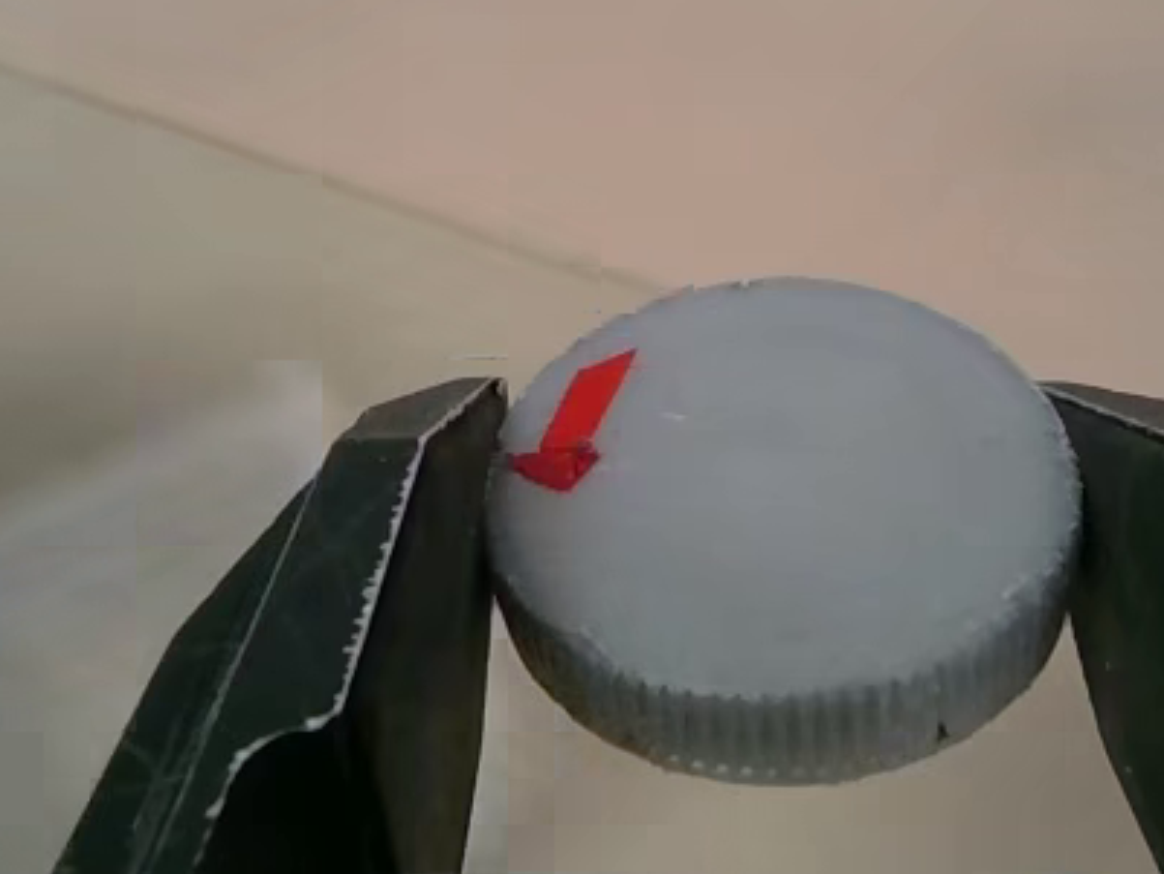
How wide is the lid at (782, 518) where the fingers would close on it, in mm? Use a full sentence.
The width of the lid at (782, 518) is 44 mm.
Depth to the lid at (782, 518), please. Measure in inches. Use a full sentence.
Measured from the camera, the lid at (782, 518) is 3.4 in away.
